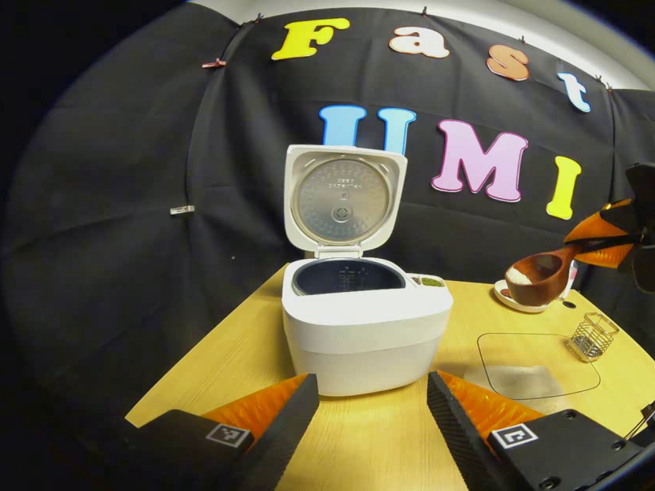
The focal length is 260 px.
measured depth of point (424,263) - 85.8 centimetres
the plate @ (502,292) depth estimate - 65.2 centimetres
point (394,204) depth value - 50.2 centimetres
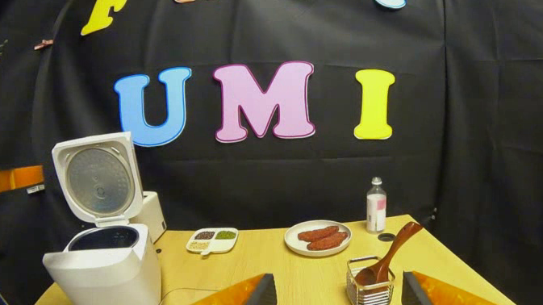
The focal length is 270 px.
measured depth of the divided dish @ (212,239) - 79.5 centimetres
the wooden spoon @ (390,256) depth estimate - 40.2 centimetres
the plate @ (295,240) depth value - 76.1 centimetres
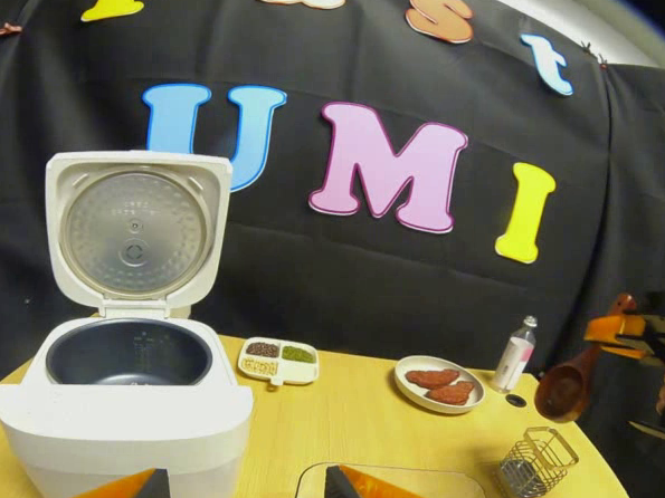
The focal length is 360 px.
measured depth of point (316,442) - 45.3 centimetres
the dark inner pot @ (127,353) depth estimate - 41.9 centimetres
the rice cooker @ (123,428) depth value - 18.9 centimetres
